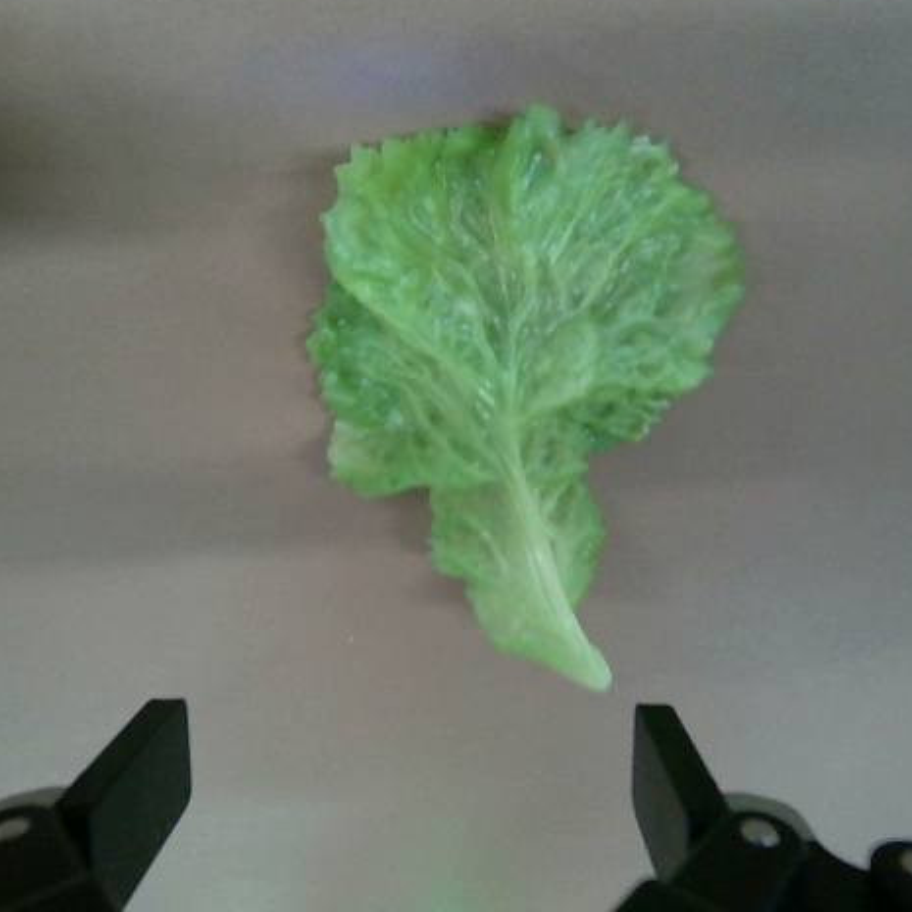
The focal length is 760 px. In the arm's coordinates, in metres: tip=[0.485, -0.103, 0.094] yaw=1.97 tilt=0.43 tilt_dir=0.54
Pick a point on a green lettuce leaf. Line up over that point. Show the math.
Green lettuce leaf: pixel (534, 285)
Where the gripper would land: (411, 476)
Gap right in the image ≈ 0.035 m
Gap up in the image ≈ 0.070 m
Image right, in the arm's axes = (cos(yaw), sin(yaw)) = (cos(1.97), sin(1.97)) = (-0.389, 0.921)
Image up, in the arm's axes = (-sin(yaw), cos(yaw)) = (-0.921, -0.389)
Move = gap right * image right + gap up * image up = 0.035 * (-0.389, 0.921) + 0.070 * (-0.921, -0.389) = (-0.078, 0.005) m
Target = tip + move = (0.485, -0.103) + (-0.078, 0.005) = (0.407, -0.098) m
Distance to move = sqrt((-0.078)^2 + 0.005^2) = 0.078 m
Lined up before moving (within 0.02 m)? 0.078 >= 0.02, so no
